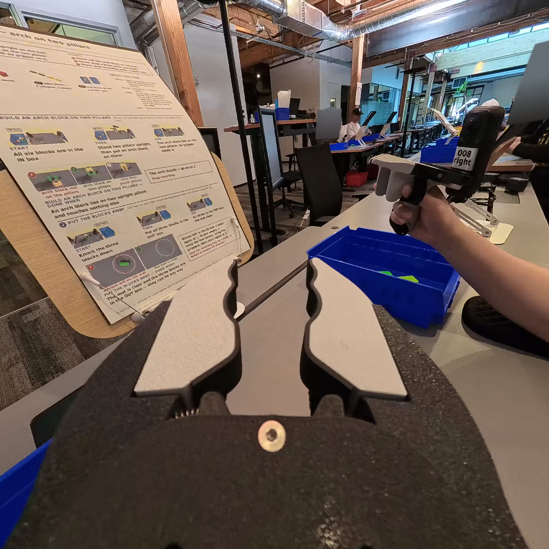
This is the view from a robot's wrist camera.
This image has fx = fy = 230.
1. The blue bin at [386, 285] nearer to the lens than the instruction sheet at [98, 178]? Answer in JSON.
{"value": false}
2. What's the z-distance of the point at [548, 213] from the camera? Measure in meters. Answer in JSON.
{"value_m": 1.536}
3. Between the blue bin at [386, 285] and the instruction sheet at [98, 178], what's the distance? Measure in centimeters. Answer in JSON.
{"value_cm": 50.5}
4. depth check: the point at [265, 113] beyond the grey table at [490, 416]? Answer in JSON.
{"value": true}
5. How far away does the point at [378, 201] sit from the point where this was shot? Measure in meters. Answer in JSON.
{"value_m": 1.322}
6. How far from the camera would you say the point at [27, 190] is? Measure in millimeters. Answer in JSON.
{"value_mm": 272}
